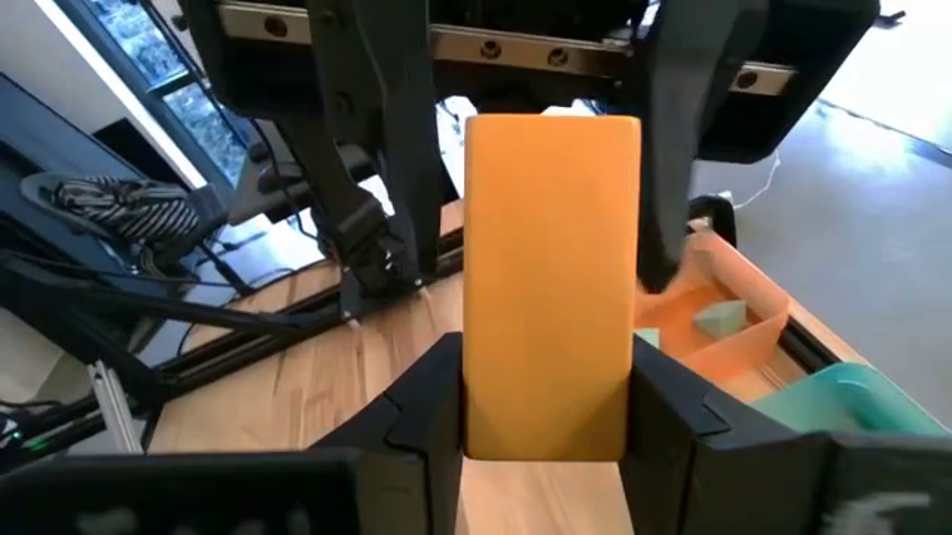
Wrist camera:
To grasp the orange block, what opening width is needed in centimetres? 3 centimeters
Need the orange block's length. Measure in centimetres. 6 centimeters
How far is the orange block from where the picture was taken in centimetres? 8 centimeters
